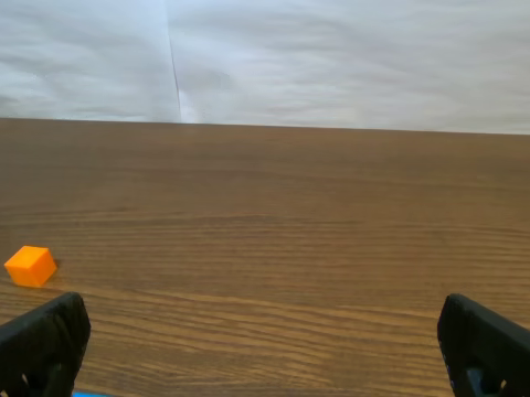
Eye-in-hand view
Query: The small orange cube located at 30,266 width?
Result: 1.6 in
